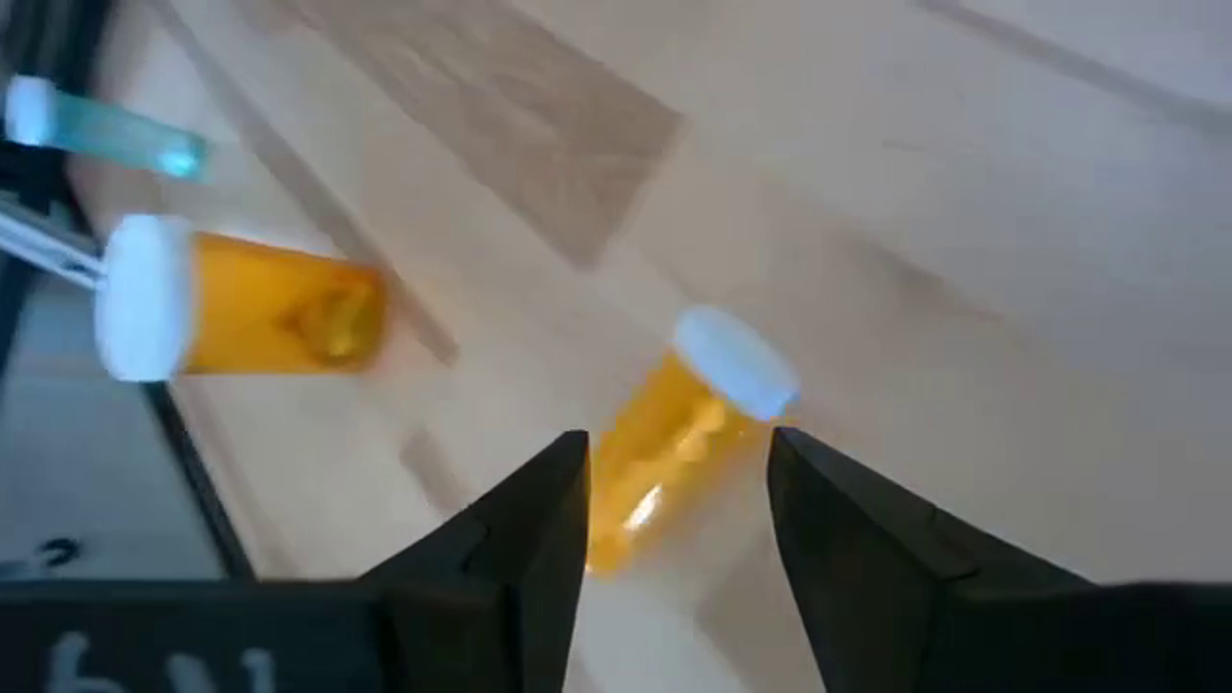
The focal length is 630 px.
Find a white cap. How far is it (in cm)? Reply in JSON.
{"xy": [720, 347], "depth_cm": 13.8}
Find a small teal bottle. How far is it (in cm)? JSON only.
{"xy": [52, 118], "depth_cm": 24.7}
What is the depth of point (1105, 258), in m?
0.104
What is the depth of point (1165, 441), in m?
0.099
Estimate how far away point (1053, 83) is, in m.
0.109
